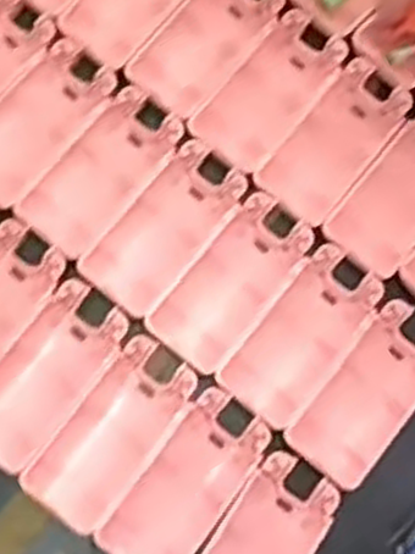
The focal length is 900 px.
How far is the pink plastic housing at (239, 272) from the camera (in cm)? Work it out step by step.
Edges: (300, 223), (185, 359)
True size: about 9.2 cm
Apparent size = sqrt((300 - 185)^2 + (359 - 223)^2) = 178 px
Distance from the camera = focal length * true size / apparent size = 900 * 9.2 / 178 = 46.5 cm
